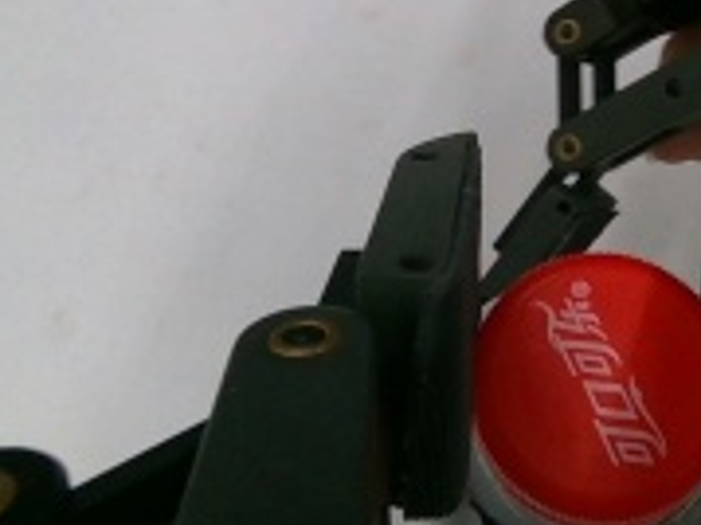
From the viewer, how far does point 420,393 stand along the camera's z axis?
8.4 cm

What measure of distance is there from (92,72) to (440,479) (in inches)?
10.98

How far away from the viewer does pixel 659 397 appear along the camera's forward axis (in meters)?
0.09

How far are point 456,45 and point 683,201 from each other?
10.2 centimetres

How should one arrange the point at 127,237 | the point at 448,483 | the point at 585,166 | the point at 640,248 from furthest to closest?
the point at 127,237 > the point at 640,248 > the point at 585,166 > the point at 448,483

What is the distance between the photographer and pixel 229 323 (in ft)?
0.97

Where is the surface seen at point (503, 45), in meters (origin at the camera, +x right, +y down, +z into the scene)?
(0.057, -0.081, 0.309)

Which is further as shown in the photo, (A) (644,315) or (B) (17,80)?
(B) (17,80)

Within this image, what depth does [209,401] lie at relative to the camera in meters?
0.29

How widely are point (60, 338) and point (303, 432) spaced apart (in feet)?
0.82

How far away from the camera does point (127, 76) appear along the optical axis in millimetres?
329

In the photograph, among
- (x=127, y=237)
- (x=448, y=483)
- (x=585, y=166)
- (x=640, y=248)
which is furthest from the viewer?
(x=127, y=237)

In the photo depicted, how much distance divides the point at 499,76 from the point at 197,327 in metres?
0.14

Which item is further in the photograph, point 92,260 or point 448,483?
point 92,260

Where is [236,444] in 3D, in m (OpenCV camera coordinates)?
(-0.008, 0.013, 0.067)

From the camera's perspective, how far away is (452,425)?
8.8 centimetres

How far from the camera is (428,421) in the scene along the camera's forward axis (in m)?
0.09

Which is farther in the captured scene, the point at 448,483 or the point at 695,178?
the point at 695,178

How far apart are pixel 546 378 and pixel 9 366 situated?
242mm

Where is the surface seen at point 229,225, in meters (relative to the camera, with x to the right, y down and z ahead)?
(-0.039, -0.013, 0.305)

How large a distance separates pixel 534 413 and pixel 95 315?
0.23 meters

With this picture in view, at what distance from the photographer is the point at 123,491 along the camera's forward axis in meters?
0.08

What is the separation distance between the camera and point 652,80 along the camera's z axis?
14.9 cm
